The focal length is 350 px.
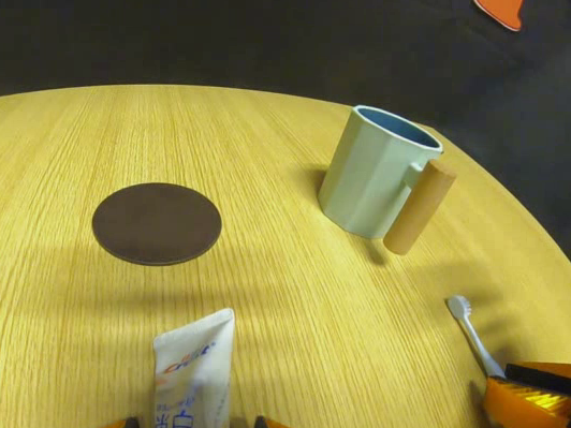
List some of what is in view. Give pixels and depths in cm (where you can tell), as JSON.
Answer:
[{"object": "toothbrush", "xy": [462, 312], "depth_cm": 22.4}, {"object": "dark round coaster", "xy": [156, 223], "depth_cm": 21.0}, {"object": "cup", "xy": [370, 172], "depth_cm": 23.4}, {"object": "white toothpaste tube", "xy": [191, 372]}]

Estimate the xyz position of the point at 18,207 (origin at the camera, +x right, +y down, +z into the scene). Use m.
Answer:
(-0.189, -0.016, 0.195)

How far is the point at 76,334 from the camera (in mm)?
132

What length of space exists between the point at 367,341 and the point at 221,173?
190 millimetres

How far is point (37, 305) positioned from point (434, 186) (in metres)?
0.237

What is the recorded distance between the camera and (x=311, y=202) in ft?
0.942

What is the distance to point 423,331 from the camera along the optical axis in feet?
0.670

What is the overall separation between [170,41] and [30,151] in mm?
304

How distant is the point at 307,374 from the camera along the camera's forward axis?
0.505ft

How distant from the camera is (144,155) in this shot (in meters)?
0.291

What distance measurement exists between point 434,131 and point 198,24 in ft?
1.719

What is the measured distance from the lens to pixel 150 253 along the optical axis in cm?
18.8

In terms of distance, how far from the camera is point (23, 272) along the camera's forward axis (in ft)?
0.492

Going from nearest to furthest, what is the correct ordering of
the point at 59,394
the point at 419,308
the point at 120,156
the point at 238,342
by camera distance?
the point at 59,394, the point at 238,342, the point at 419,308, the point at 120,156

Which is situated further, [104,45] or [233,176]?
[104,45]

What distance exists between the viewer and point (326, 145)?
410mm

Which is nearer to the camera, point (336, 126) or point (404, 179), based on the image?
point (404, 179)

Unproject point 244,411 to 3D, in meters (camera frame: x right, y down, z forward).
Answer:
(-0.014, 0.098, 0.128)
